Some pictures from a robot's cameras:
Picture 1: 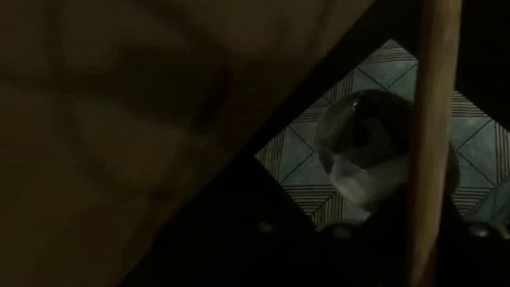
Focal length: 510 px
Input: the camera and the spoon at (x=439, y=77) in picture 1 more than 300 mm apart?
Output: no
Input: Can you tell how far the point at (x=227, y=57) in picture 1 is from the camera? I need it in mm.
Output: The camera is 399 mm from the point at (x=227, y=57) in picture 1.
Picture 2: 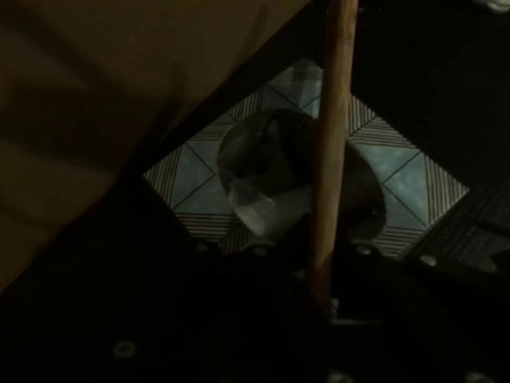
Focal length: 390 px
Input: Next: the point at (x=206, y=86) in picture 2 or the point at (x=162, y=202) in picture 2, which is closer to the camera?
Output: The point at (x=162, y=202) in picture 2 is in front.
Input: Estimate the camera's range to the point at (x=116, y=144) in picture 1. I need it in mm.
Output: About 367 mm from the camera.
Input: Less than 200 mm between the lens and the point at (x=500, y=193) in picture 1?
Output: no
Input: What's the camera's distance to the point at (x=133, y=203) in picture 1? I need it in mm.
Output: 408 mm from the camera.
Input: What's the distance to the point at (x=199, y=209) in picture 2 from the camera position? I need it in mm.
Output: 186 mm, roughly.
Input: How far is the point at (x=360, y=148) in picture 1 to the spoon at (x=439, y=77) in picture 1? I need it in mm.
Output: Estimated: 227 mm.
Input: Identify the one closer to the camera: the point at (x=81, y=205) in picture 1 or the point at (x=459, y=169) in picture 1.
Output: I'd say the point at (x=459, y=169) in picture 1.
